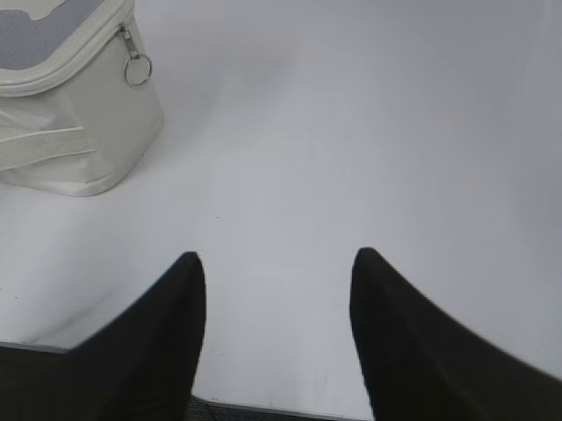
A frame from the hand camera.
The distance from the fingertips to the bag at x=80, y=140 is 291 millimetres.
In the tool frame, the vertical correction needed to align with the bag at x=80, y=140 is 33 millimetres down.
